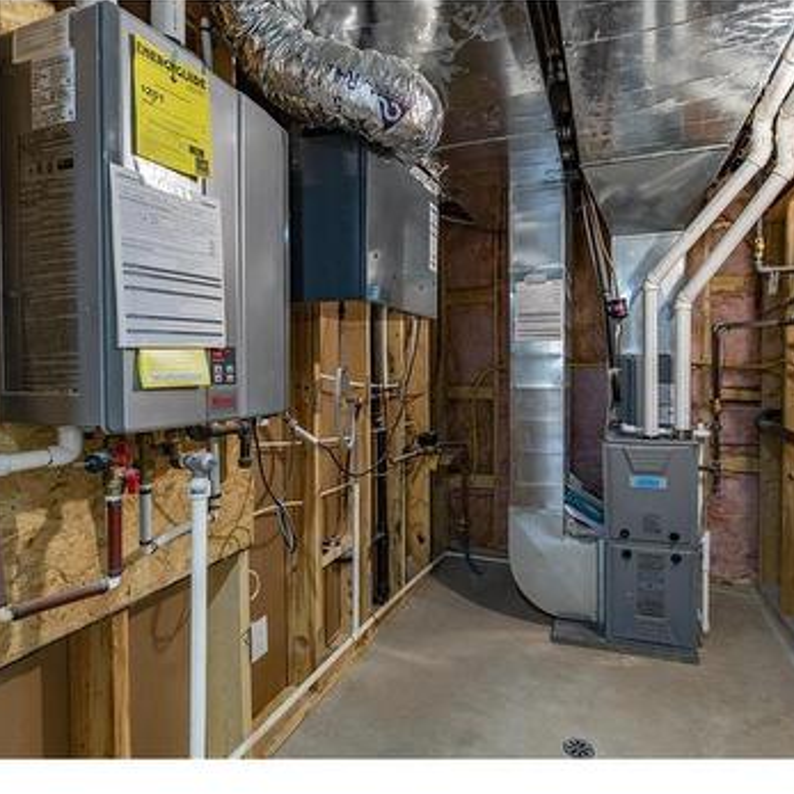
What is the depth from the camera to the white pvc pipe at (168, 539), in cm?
116.9
